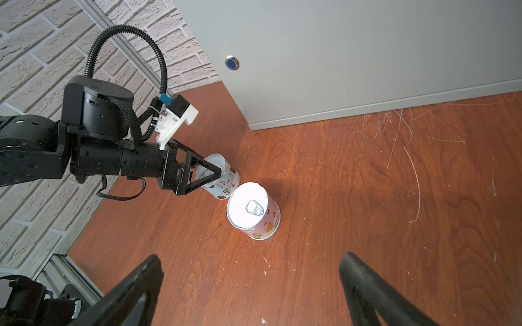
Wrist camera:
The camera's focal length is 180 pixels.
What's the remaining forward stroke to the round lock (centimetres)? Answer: 31.6 centimetres.
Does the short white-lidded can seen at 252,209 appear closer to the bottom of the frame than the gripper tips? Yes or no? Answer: No.
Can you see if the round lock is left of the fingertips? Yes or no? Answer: Yes.
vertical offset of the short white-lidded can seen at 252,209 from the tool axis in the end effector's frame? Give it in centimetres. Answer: Down: 11.0 centimetres.
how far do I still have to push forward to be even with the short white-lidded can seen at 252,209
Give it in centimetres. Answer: 16.2 centimetres.
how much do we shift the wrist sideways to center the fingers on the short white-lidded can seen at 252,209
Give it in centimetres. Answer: Right: 0.7 centimetres.
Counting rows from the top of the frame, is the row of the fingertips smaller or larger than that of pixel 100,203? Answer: Larger.
